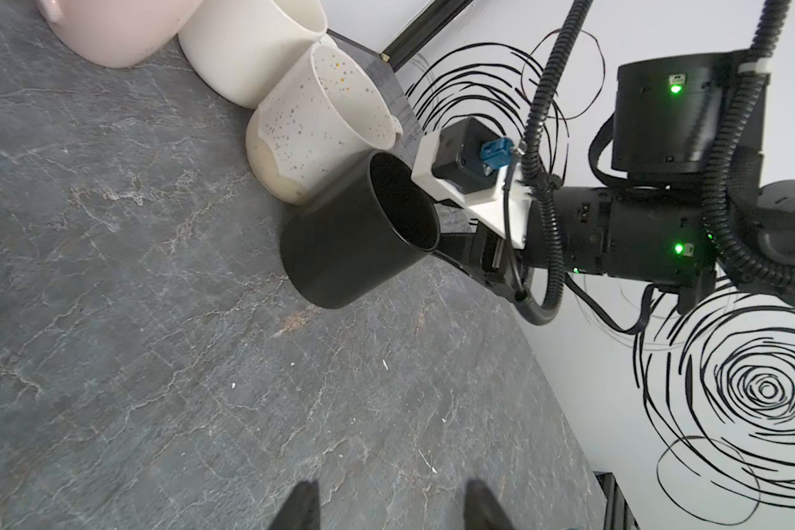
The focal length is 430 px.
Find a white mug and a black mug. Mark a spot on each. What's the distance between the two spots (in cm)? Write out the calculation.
White mug: pixel (322, 119), depth ≈ 29.0 cm
Black mug: pixel (360, 233), depth ≈ 29.2 cm
Gap across the image ≈ 7.7 cm
Depth gap = 29.2 − 29.0 = 0.2 cm
Total distance = √(gap across the image² + depth gap²) = √(7.7² + 0.2²) = 7.7 cm
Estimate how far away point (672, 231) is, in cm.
25.0
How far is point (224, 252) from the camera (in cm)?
28.6
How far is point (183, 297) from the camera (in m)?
0.249
